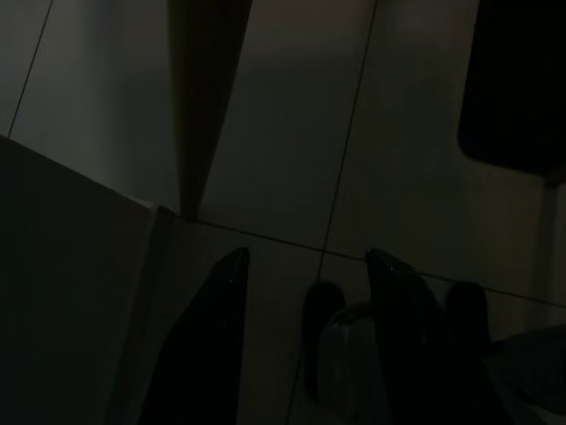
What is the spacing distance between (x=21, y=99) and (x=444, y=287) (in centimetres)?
78.9

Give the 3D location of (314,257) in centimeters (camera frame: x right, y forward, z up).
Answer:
(5.2, 63.8, -7.5)

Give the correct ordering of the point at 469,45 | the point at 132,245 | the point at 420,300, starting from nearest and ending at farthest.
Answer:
the point at 420,300 → the point at 132,245 → the point at 469,45

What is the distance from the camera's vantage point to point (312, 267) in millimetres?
636

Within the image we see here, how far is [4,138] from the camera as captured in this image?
0.261 meters

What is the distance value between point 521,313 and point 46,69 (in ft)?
3.019

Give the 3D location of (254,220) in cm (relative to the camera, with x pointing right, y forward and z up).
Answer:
(-4.8, 64.0, -1.3)

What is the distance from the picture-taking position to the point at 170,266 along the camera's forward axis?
2.018 feet

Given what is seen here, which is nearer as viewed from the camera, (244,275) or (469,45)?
(244,275)

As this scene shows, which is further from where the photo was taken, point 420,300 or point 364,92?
point 364,92

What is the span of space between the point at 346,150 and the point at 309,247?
0.182 meters

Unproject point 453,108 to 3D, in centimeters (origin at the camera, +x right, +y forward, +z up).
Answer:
(31.1, 70.1, 19.0)

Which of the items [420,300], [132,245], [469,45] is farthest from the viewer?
[469,45]

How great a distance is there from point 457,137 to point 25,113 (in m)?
0.758

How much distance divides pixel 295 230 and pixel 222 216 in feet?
0.402

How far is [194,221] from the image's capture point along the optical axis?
2.064 feet

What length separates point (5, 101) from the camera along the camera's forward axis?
0.659 m

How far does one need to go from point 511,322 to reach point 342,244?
12.30 inches

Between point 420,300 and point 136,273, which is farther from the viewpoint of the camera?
point 136,273

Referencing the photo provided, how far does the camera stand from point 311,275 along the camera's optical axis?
2.078 feet

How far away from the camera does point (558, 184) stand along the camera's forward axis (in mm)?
686

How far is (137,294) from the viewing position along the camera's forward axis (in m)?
0.542

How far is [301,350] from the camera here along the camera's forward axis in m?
0.610
